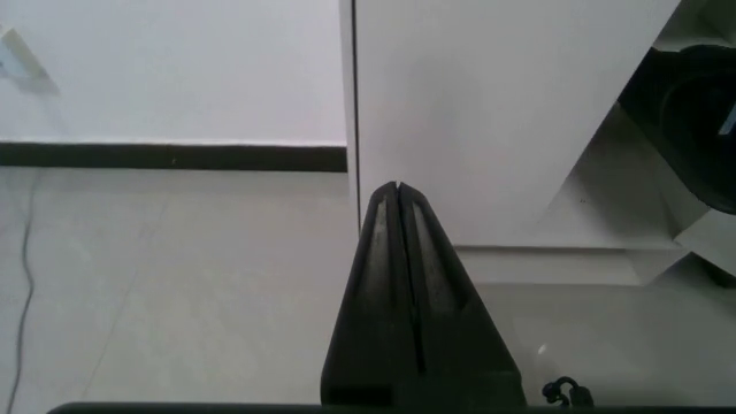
[request] Give me the depth of the surface at (38,331).
[reply] The range from the camera to the surface at (38,331) is 57.0 centimeters.
[request] distance from the floor at (171,288) to the shut door at (495,92)?
[reply] distance from the floor at (171,288) to the shut door at (495,92) is roughly 55.5 centimeters
[request] How far is the dark baseboard at (171,155) from where the picture was taken?
[reply] As far as I can tell, the dark baseboard at (171,155) is 68.7 centimeters from the camera.
[request] Please tell me the depth of the floor at (171,288) as seen from the camera.
[reply] The depth of the floor at (171,288) is 60.2 centimeters.
[request] For the surface at (638,383) and the shut door at (495,92), which is farther from the camera?
[reply] Between the surface at (638,383) and the shut door at (495,92), the greater distance from the camera belongs to the surface at (638,383).
[request] Give the depth of the surface at (570,274) relative to the camera.
[reply] The distance between the lens and the surface at (570,274) is 60.9 centimeters.
[request] How far away from the viewer does the surface at (222,286) sit?
[reply] Looking through the camera, the surface at (222,286) is about 60.3 centimeters away.
[request] From where this photo was taken, how far away is the surface at (657,121)?
[reply] Along the camera's viewing axis, the surface at (657,121) is 31.3 centimeters out.
